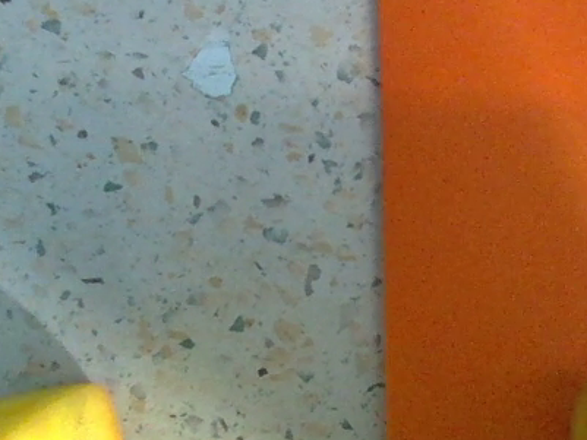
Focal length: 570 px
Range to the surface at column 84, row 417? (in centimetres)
The camera is 9.0 centimetres from the surface at column 84, row 417.
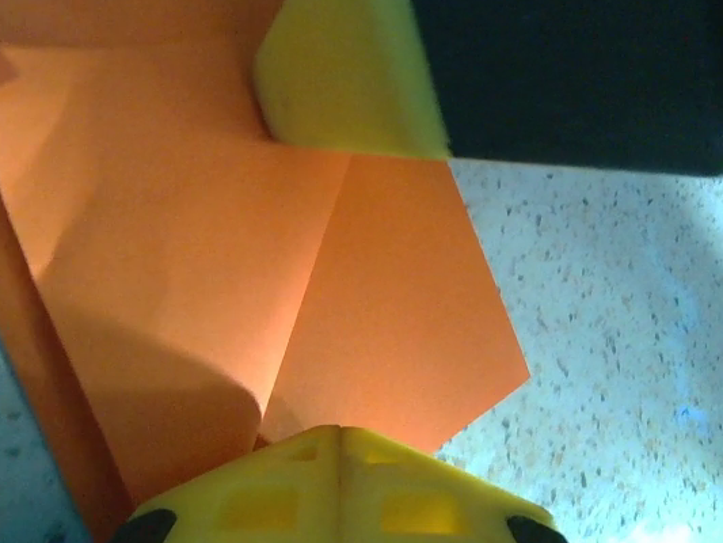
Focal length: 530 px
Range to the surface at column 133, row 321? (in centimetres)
The camera is 7.8 centimetres from the surface at column 133, row 321.
